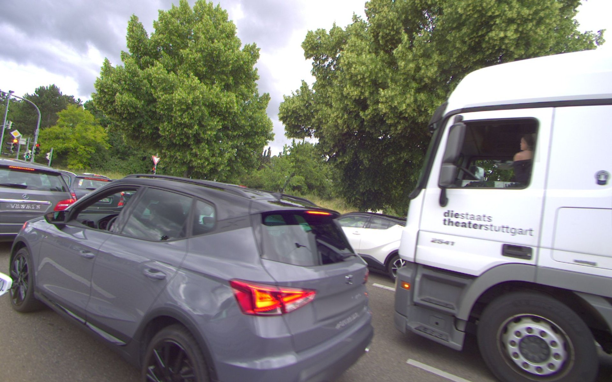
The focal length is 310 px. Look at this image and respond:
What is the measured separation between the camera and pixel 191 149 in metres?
17.3

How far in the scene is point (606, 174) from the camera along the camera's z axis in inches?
109

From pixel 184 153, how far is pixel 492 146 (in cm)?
1555

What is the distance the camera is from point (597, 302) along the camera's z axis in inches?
109

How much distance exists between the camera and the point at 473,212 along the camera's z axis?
10.9ft

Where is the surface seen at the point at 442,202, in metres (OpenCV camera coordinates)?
(1.46, 0.03, 3.39)

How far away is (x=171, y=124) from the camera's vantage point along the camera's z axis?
53.7 feet

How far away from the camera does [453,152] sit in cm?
320

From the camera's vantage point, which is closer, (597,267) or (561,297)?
(597,267)

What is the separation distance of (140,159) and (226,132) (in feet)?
182

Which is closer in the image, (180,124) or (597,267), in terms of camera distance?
(597,267)

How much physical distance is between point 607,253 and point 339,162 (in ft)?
28.7

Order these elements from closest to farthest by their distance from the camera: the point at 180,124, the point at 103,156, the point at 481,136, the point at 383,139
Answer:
the point at 481,136 → the point at 383,139 → the point at 180,124 → the point at 103,156

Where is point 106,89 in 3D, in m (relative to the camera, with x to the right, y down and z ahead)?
(-9.62, -5.06, 15.04)

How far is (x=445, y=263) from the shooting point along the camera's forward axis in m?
3.44

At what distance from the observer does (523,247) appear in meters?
3.07

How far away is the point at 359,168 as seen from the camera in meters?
13.0

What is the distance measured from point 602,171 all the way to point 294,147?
4376 cm

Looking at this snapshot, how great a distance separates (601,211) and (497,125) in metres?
1.17

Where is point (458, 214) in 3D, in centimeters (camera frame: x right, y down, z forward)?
(161, 15, 336)

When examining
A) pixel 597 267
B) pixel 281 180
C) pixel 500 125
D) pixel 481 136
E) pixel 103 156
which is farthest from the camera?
pixel 103 156

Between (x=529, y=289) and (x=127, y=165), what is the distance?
236ft

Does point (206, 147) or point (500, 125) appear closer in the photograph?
point (500, 125)
